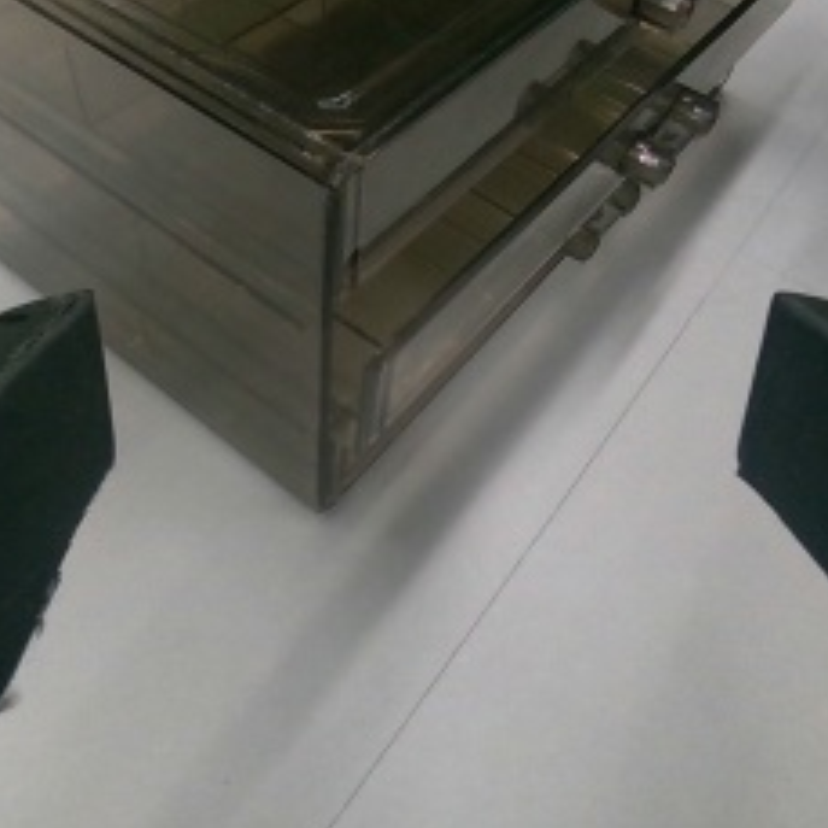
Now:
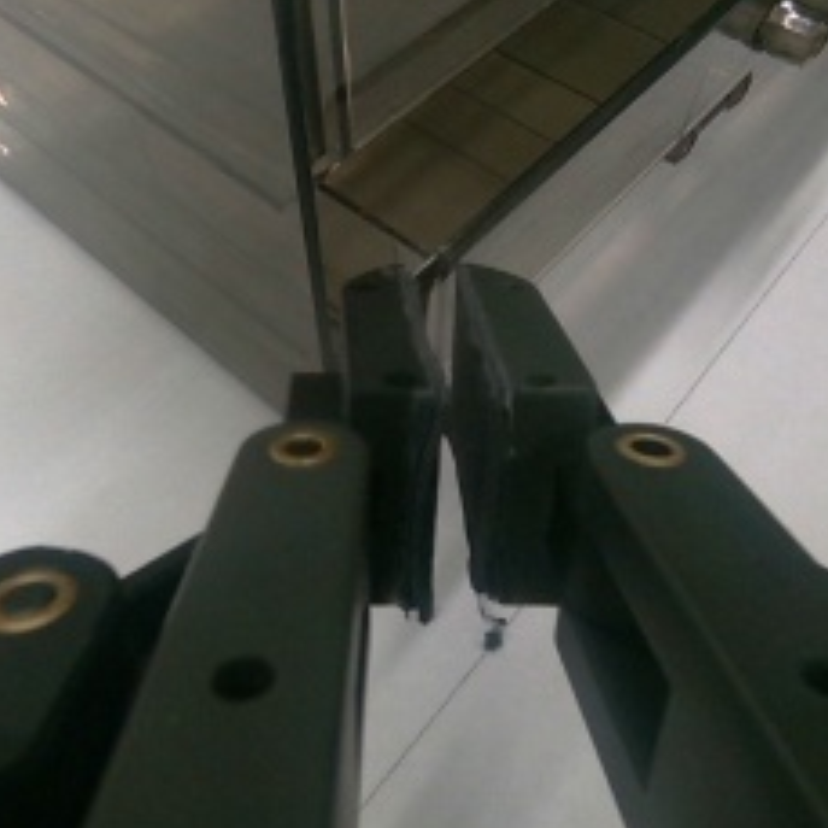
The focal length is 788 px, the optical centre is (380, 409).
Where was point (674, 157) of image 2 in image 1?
[580, 255]
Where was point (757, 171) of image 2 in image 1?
[648, 268]
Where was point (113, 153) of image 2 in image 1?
[143, 265]
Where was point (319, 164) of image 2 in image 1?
[336, 299]
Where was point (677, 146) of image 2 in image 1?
[576, 242]
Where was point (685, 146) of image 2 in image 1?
[590, 247]
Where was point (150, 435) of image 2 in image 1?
[150, 492]
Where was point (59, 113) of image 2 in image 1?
[93, 228]
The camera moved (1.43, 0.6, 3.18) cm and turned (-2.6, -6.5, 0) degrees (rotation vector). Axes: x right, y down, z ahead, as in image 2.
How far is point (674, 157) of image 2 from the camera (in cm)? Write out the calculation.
Same point in image 1: (580, 255)
Lens distortion: small
With the camera's turn undone = (580, 255) rotated by (2.6, 6.5, 0) degrees = (681, 211)
Shift in y = 211 - 157 = 54 px
Pixels from centre = 211 - 409 = -198 px
Depth = (focal length * move down - pixels from centre * move ahead) / shift = (788 * 0.6 - (-198) * 3.18) / 54 = (472.8 - (-629.64)) / 54 = 1102.44 / 54 = 20.4 cm
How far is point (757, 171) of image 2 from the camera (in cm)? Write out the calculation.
Same point in image 1: (648, 268)
Lens distortion: small
With the camera's turn undone = (648, 268) rotated by (2.6, 6.5, 0) degrees = (755, 223)
Shift in y = 223 - 171 = 52 px
Pixels from centre = 223 - 409 = -186 px
Depth = (focal length * move down - pixels from centre * move ahead) / shift = (788 * 0.6 - (-186) * 3.18) / 52 = (472.8 - (-591.48)) / 52 = 1064.28 / 52 = 20.5 cm
